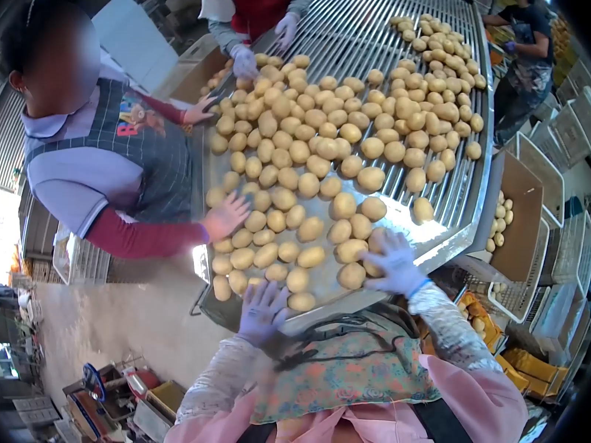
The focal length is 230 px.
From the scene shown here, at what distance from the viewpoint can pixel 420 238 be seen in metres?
0.564

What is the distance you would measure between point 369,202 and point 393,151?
0.546 feet

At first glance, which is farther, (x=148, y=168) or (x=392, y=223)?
(x=392, y=223)

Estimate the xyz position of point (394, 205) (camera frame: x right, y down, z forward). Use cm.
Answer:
(28.0, -4.3, 60.2)

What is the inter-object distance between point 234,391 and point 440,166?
2.421 feet

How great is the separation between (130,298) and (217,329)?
2.673ft

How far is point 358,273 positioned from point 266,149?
43.7 cm

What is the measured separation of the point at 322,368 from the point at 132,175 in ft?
1.770

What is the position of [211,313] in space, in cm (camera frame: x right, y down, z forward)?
(-30.4, 34.3, 74.9)

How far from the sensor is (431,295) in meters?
0.389

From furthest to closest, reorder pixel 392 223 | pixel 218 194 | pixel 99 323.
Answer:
1. pixel 99 323
2. pixel 218 194
3. pixel 392 223

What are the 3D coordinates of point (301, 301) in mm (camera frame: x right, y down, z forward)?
(19, 211, 576)

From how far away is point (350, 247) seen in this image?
1.833 ft

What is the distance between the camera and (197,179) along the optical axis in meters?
0.676

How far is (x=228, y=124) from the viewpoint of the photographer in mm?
667

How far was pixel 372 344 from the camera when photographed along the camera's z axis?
0.319m

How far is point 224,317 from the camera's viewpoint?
2.478 ft

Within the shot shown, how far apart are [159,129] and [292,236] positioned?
47.5cm

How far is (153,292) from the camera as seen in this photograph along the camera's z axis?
136.5 centimetres

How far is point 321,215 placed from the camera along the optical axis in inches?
24.54

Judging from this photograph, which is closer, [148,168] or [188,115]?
[148,168]

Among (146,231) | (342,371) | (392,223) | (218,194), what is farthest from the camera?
(218,194)

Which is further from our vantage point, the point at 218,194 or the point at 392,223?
the point at 218,194
